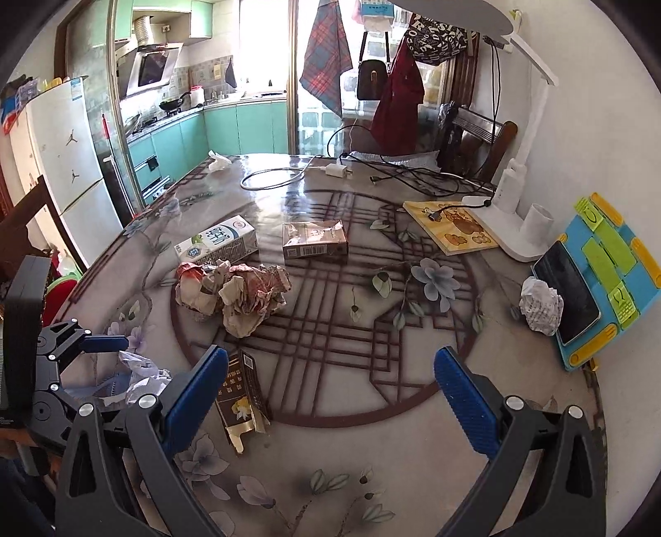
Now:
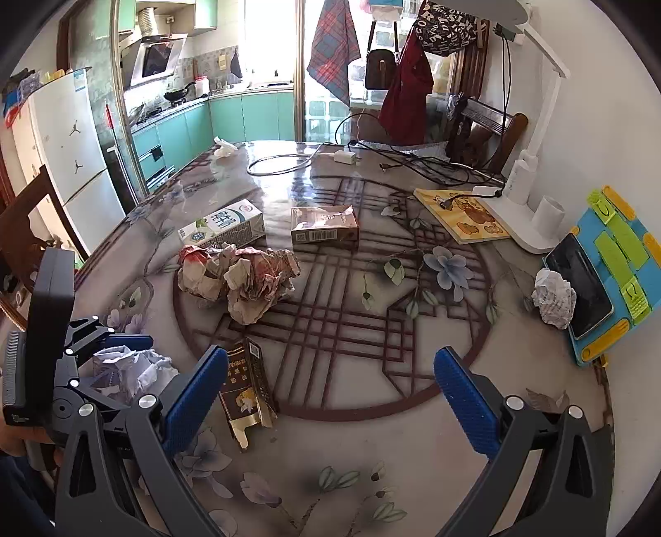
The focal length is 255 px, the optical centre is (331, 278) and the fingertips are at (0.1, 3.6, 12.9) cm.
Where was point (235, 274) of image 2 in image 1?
[229, 291]
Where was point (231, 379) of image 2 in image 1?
[227, 389]
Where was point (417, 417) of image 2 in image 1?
[403, 424]
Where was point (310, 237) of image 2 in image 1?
[300, 252]
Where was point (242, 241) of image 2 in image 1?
[236, 256]
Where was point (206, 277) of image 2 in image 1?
[202, 293]
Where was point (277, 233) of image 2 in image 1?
[270, 248]
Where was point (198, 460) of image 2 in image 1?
[196, 465]
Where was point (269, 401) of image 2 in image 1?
[263, 409]
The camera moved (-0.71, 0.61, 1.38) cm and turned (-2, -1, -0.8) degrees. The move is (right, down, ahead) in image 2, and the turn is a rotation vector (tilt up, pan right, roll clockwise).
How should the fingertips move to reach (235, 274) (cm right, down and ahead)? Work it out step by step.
In image 1: (229, 291)
Lens distortion: small
With the camera's turn undone = (229, 291) rotated by (2, 1, 0.8) degrees = (234, 281)
Parallax in y = 281 - 274 = 7 px, too small to triangulate
Estimated depth ≈ 20.6 cm
Right of the camera ≈ -8.1 cm
Down from the camera ≈ -0.3 cm
Offset = (right, down, depth) - fingertips = (-8.1, -0.3, 20.6) - (0.1, 3.6, 12.9) = (-8.2, -3.9, 7.7) cm
Is that point where the fingertips would close? no
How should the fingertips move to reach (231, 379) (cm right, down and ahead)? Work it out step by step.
In image 1: (227, 389)
Lens distortion: too large to triangulate
Estimated depth ≈ 19.2 cm
Right of the camera ≈ -8.5 cm
Down from the camera ≈ 8.6 cm
Offset = (right, down, depth) - fingertips = (-8.5, 8.6, 19.2) - (0.1, 3.6, 12.9) = (-8.6, 5.0, 6.3) cm
Is that point where the fingertips would close? no
